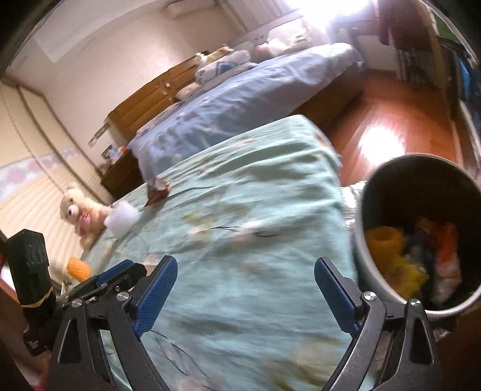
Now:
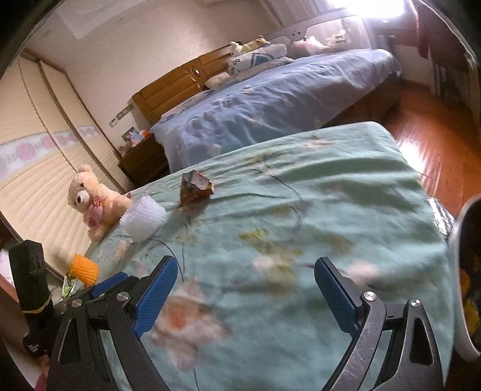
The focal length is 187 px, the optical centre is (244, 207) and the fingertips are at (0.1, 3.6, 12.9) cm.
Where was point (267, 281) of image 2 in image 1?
[194, 241]
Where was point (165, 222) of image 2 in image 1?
[138, 219]
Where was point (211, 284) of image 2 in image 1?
[163, 252]
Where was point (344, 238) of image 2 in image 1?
[243, 206]
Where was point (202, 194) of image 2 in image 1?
[162, 194]
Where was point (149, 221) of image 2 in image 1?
[126, 219]
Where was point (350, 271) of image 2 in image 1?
[243, 227]
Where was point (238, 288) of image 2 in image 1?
[178, 250]
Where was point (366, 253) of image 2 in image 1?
[258, 214]
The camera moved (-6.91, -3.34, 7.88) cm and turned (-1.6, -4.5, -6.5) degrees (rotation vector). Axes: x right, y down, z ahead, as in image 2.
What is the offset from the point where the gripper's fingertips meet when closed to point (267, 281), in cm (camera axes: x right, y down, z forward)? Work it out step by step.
Same point in image 1: (194, 241)
Lens distortion: small
With the camera's turn undone = (194, 241) rotated by (1.6, 4.5, 6.5) degrees = (206, 230)
Shift in x = 206 - 267 = -61 px
Pixels from centre = 206 - 244 = -38 px
Depth = (focal length · move right - pixels from centre · move ahead) / shift = (187 · (-6.91) - (-38) · 7.88) / (-61) = (-1292.17 - (-299.44)) / (-61) = -992.73 / (-61) = 16.3 cm
Right of the camera ≈ 2.1 cm
Down from the camera ≈ 6.9 cm
Offset = (right, down, depth) - fingertips = (2.1, 6.9, 16.3) - (0.1, 3.6, 12.9) = (2.0, 3.3, 3.4) cm
Would closing now pinch that exact spot? no
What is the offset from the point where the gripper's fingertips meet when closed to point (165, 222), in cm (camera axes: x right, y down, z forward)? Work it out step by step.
Same point in image 1: (138, 219)
Lens distortion: large, but it has little effect on this depth
With the camera's turn undone = (138, 219) rotated by (1.6, 4.5, 6.5) degrees = (156, 203)
Shift in y = 203 - 222 = -19 px
Pixels from centre = 203 - 207 = -4 px
Depth = (focal length · move down - pixels from centre · move ahead) / shift = (187 · (-3.34) - (-4) · 7.88) / (-19) = (-624.58 - (-31.52)) / (-19) = -593.06 / (-19) = 31.2 cm
Right of the camera ≈ -14.2 cm
Down from the camera ≈ 2.7 cm
Offset = (right, down, depth) - fingertips = (-14.2, 2.7, 31.2) - (0.1, 3.6, 12.9) = (-14.3, -0.9, 18.3) cm
Would closing now pinch that exact spot? no
